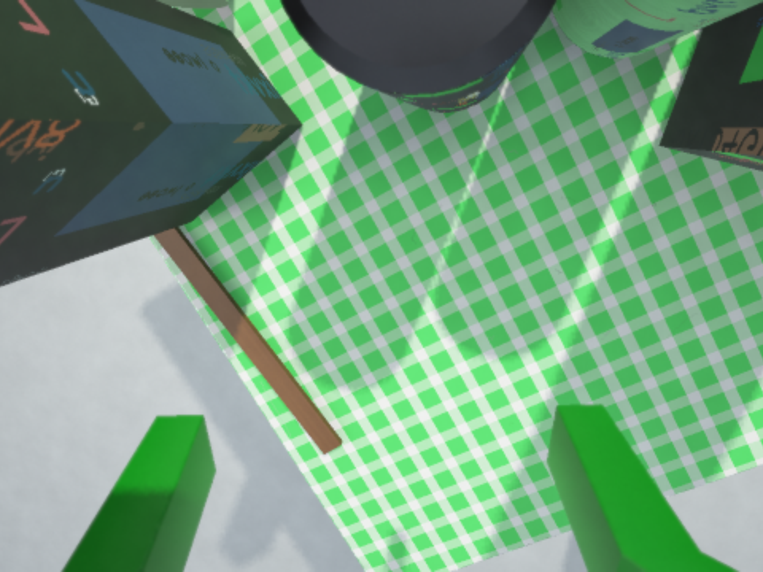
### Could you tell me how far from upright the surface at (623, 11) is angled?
Approx. 0 deg.

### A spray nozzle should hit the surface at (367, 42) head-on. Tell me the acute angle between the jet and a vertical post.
Approx. 0 deg.

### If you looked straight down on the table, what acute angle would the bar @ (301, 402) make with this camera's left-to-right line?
Approx. 54 deg.

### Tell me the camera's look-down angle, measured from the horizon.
Approx. 72 deg.

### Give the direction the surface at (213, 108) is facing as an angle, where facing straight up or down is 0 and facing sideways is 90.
Approx. 90 deg.

